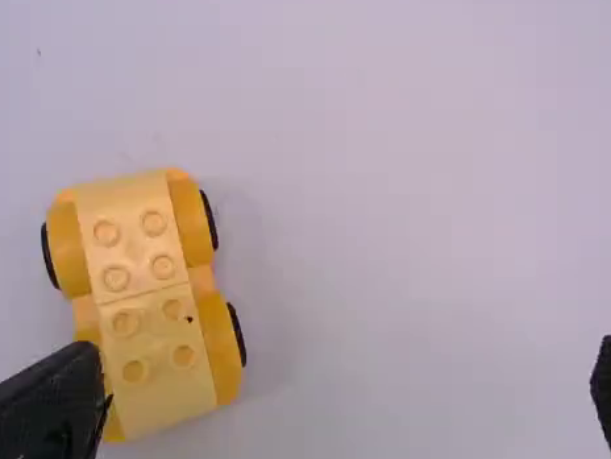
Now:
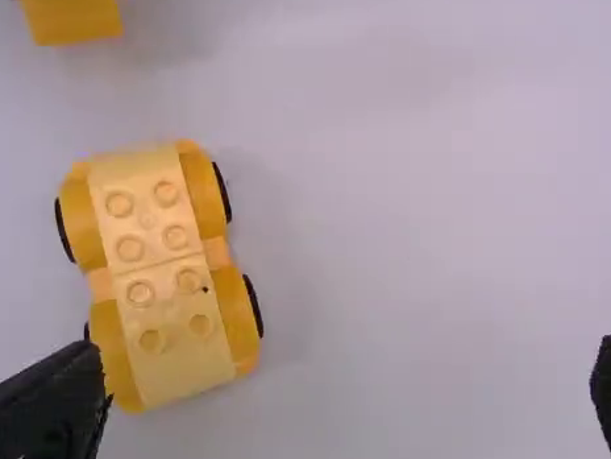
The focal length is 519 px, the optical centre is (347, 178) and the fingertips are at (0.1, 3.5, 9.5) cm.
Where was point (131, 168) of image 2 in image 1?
[119, 196]
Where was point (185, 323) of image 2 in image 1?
[168, 354]
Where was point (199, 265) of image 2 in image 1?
[184, 295]
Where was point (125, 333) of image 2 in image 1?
[109, 363]
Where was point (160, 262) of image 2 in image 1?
[145, 291]
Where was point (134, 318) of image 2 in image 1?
[118, 348]
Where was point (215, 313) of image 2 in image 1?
[199, 343]
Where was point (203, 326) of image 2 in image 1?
[186, 357]
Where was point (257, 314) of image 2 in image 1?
[240, 343]
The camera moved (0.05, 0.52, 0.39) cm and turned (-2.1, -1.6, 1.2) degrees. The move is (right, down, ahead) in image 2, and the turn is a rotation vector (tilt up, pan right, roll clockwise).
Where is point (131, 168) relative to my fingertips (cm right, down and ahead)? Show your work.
In image 1: (119, 196)
Lens distortion: small, but there's too little parallax to triangulate reliably
Estimated depth ≈ 18.4 cm
Right of the camera = (x - centre x) × depth / focal length = (131 - 347) × 18.4 / 519 = -7.7 cm
Down from the camera = (y - centre y) × depth / focal length = (168 - 178) × 18.4 / 519 = -0.4 cm
From the fingertips = (right, down, depth) - fingertips = (-7.7, -0.4, 18.4) - (0.1, 3.5, 9.5) = (-7.8, -3.9, 8.9) cm
Would the fingertips close on that exact spot? no
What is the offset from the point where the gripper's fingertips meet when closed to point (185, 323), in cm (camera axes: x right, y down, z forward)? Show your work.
In image 1: (168, 354)
Lens distortion: small
With the camera's turn undone = (168, 354) rotated by (2.1, 1.6, -1.2) degrees = (189, 335)
Disparity in y = 335 - 323 = 12 px
Pixels from centre = 335 - 178 = 157 px
Depth = (focal length × move down - pixels from centre × move ahead) / disparity = (519 × 0.52 - 157 × 0.39) / 12 = (269.88 - 61.23) / 12 = 208.65 / 12 = 17.4 cm
Right of the camera = (x - centre x) × depth / focal length = (185 - 347) × 17.4 / 519 = -5.4 cm
Down from the camera = (y - centre y) × depth / focal length = (323 - 178) × 17.4 / 519 = 4.9 cm
From the fingertips = (right, down, depth) - fingertips = (-5.4, 4.9, 17.4) - (0.1, 3.5, 9.5) = (-5.5, 1.4, 7.9) cm
Would the fingertips close on that exact spot? no
